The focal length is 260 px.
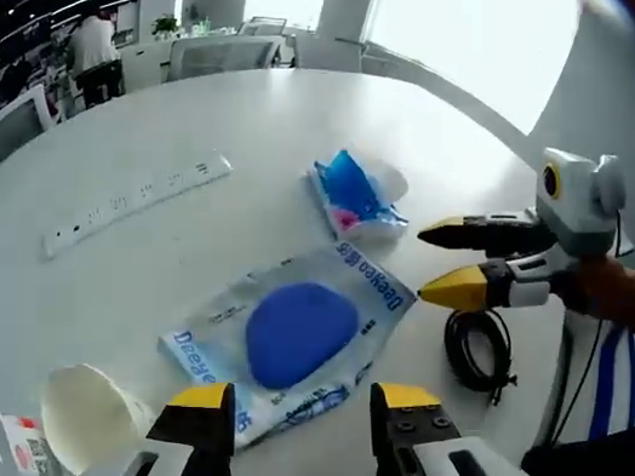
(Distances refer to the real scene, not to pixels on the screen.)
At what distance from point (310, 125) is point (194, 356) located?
42.9 cm

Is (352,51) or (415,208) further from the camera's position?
(352,51)

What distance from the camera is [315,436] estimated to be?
6.43 inches

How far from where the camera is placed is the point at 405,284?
0.270 m

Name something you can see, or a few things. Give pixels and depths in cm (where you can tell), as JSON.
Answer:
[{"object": "white table", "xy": [121, 259], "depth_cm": 23.1}, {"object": "small bottle", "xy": [12, 465]}]

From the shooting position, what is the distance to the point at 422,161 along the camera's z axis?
44.8 centimetres

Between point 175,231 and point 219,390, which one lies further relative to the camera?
point 175,231

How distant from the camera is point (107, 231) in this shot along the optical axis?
249 millimetres

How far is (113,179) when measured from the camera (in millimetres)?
307

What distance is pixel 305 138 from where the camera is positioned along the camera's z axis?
42.2cm

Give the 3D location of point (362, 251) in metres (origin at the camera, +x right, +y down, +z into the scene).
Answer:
(0.051, 0.015, 0.288)

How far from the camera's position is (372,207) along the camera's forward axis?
0.995 feet

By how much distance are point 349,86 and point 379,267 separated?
2.097 ft

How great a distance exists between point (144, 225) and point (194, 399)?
26.2cm

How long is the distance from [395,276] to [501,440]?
0.241m

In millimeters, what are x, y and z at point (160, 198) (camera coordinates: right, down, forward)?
(-208, -58, 294)

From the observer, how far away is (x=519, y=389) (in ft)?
0.657

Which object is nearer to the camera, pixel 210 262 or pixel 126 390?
pixel 126 390
